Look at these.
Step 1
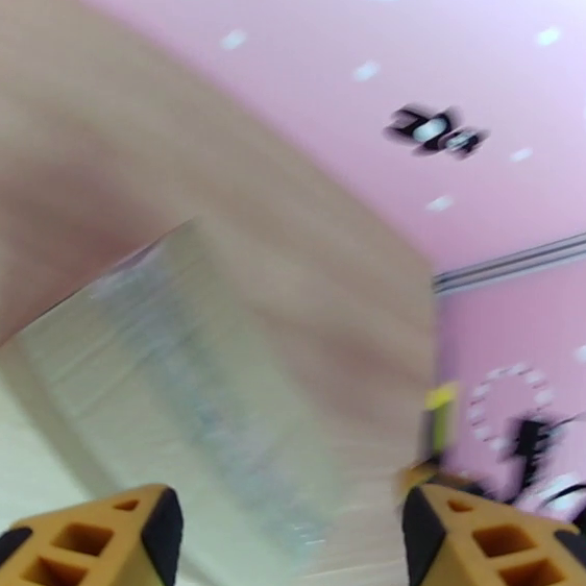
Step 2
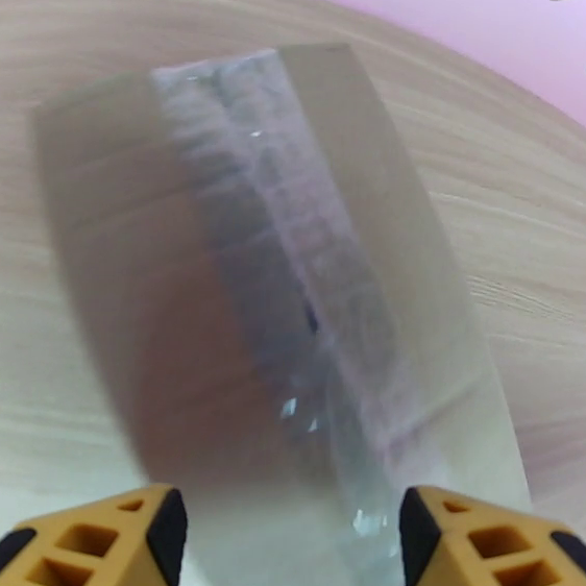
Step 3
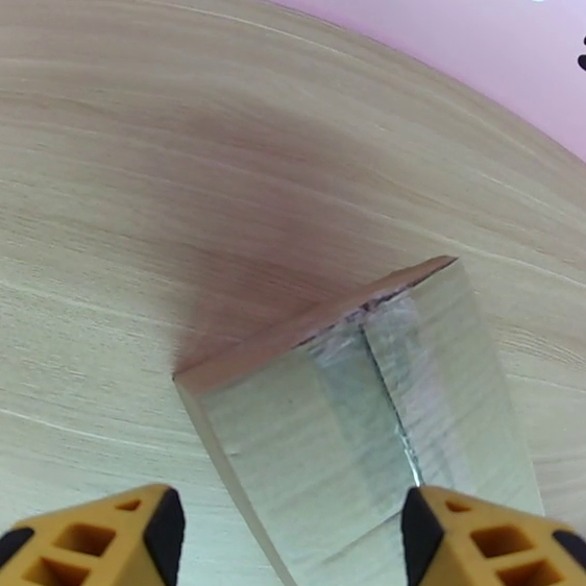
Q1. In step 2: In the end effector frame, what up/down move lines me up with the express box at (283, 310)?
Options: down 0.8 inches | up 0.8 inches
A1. up 0.8 inches

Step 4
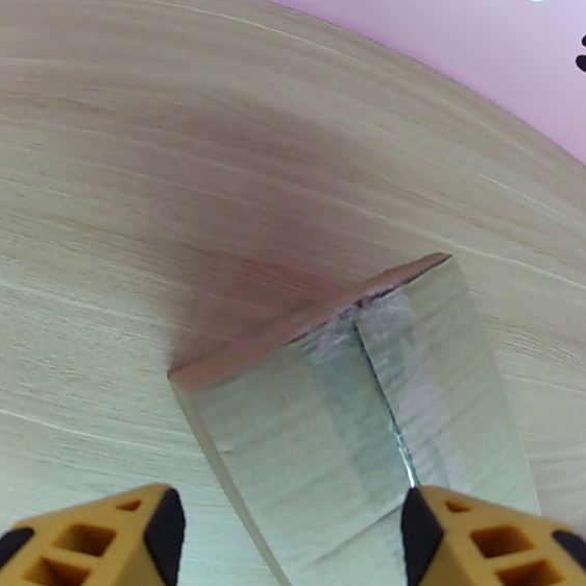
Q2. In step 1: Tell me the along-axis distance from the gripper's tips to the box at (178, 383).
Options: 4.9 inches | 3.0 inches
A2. 4.9 inches

